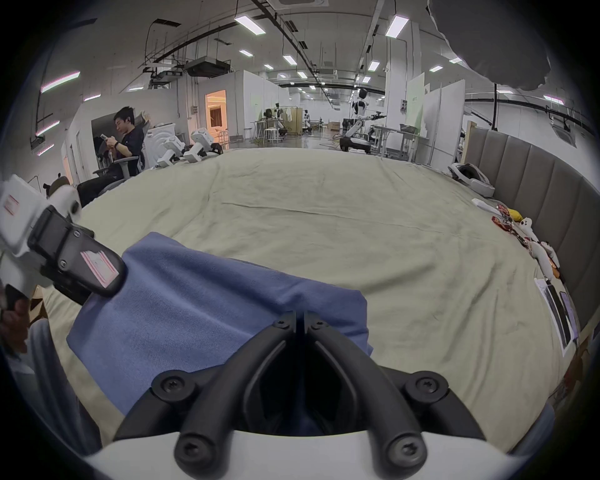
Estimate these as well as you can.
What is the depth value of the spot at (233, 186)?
Maybe 0.379m.
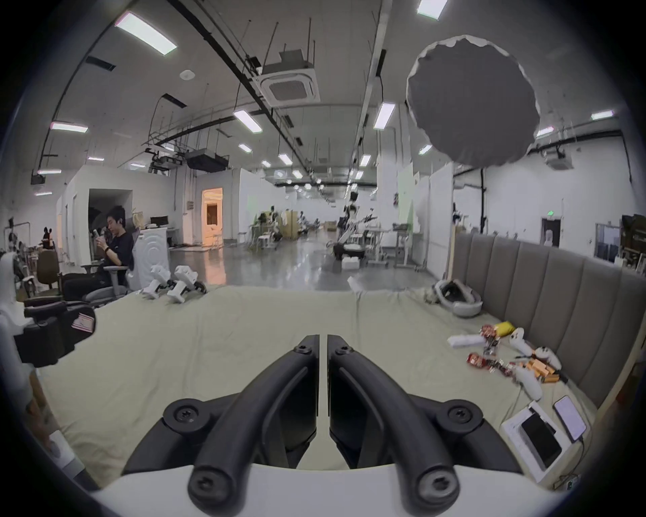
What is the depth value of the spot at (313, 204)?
Maybe 7.143m.
